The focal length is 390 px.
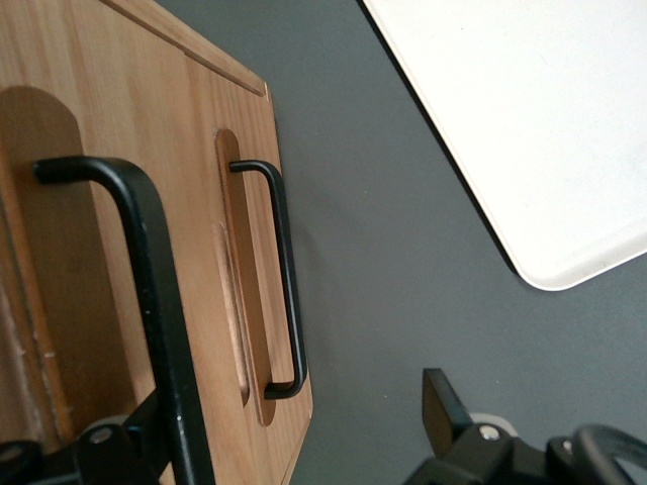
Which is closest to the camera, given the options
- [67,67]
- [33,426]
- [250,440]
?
[33,426]

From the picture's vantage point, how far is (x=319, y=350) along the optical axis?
41.7cm

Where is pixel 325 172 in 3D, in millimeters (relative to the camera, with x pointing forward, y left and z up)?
(380, 3, 69)

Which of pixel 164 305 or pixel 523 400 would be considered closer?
pixel 164 305

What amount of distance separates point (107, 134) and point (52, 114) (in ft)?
0.09

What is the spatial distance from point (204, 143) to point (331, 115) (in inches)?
6.79

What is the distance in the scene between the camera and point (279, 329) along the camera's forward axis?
0.31m

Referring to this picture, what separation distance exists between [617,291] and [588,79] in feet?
0.63

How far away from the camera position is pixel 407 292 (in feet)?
1.28

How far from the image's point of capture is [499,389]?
392mm

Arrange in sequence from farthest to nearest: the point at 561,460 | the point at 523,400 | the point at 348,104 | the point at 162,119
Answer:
1. the point at 523,400
2. the point at 348,104
3. the point at 162,119
4. the point at 561,460

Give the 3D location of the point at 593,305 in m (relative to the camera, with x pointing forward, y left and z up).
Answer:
(0.361, -0.249, -0.059)

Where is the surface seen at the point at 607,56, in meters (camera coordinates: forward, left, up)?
(0.322, -0.233, 0.156)

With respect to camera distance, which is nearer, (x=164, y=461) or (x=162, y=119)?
(x=164, y=461)

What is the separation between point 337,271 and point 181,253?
223 mm

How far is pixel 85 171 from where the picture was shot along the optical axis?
0.362ft

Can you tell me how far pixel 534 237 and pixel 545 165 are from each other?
6.6cm

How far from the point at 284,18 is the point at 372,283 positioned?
265 mm

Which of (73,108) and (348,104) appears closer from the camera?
(73,108)

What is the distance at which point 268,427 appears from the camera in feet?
0.94

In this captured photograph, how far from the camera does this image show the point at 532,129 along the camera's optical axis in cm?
34.1

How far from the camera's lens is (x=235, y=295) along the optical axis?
249mm

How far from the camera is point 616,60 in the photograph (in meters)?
0.32
